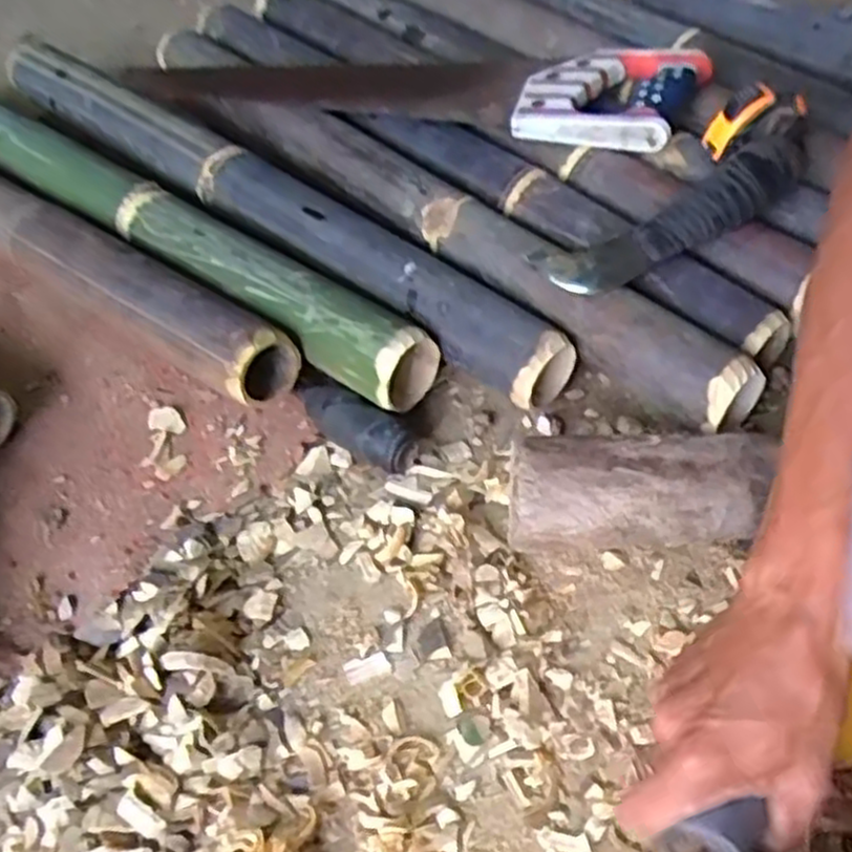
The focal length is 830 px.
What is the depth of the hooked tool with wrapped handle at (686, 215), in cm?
58.8
